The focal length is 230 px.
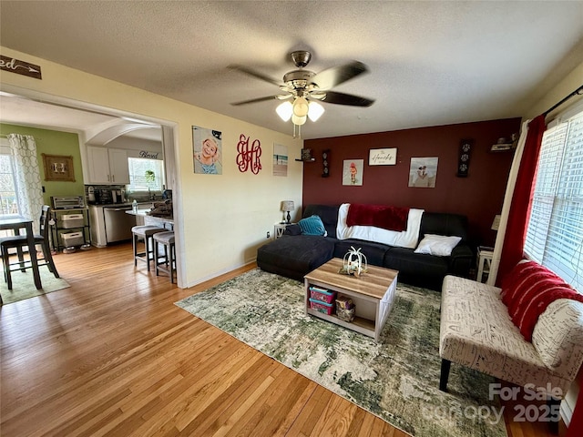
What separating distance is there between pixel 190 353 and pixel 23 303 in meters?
2.28

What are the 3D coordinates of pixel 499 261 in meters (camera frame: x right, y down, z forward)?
(2.24, 0.47, 2.48)

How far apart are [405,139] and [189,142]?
340 centimetres

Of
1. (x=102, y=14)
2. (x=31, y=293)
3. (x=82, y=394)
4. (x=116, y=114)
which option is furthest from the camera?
(x=31, y=293)

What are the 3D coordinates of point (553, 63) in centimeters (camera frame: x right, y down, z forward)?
(193, -115, 171)

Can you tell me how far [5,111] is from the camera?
11.0ft

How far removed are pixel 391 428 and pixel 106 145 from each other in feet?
21.4

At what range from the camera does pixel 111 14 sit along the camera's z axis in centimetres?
130

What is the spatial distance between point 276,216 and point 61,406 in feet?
11.8

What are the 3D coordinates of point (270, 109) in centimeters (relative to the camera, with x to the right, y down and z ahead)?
(-28, -140, 298)

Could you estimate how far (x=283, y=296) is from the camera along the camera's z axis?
2.83 metres

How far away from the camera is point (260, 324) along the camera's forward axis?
7.50ft

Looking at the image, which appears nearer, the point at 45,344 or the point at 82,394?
the point at 82,394

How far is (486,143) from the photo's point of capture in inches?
133

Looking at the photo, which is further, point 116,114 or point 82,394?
point 116,114

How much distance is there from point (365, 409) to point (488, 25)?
7.87 feet

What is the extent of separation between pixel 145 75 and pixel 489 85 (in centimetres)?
313

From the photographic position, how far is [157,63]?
1.85m

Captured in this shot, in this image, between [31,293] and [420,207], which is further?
[420,207]

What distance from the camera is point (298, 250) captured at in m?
3.33

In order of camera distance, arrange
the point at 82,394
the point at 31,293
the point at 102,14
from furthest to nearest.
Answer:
the point at 31,293 > the point at 82,394 > the point at 102,14

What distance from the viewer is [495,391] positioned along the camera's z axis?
1593 millimetres

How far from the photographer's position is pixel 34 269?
9.32ft
